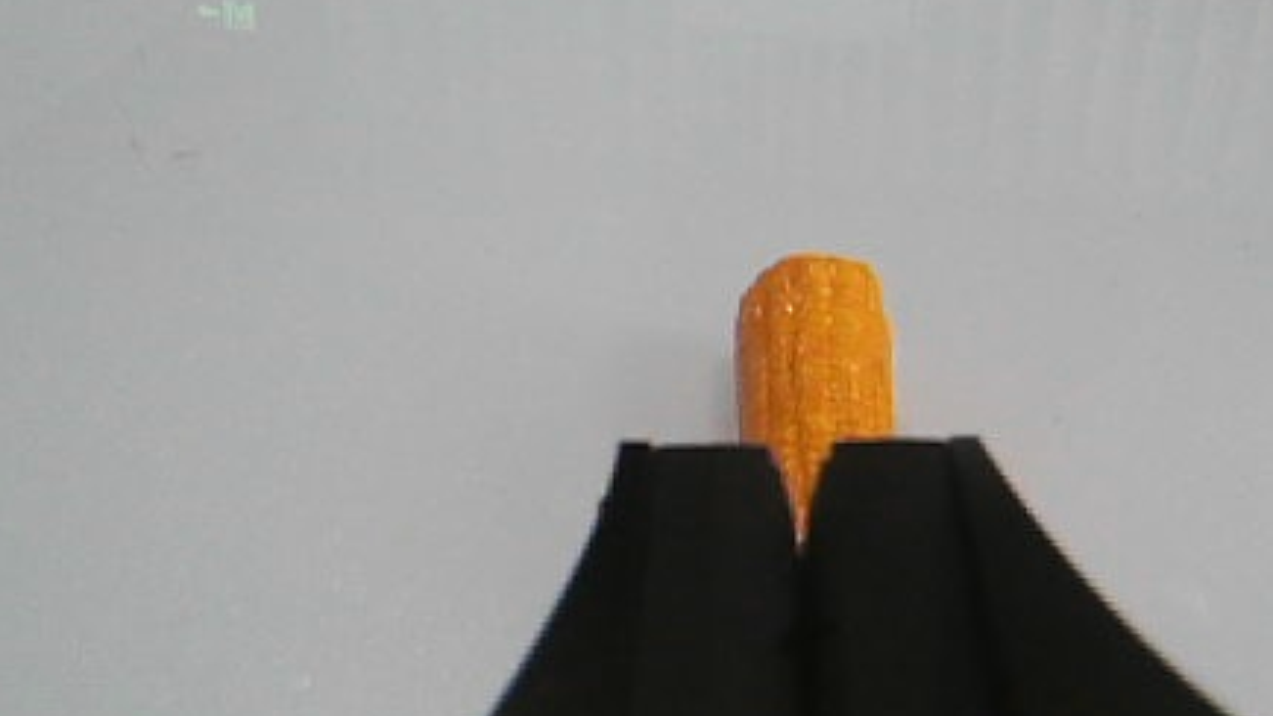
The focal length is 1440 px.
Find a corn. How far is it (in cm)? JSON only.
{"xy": [811, 324], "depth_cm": 38.2}
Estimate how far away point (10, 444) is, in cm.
39.4
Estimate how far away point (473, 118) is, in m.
0.59
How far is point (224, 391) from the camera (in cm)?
42.0
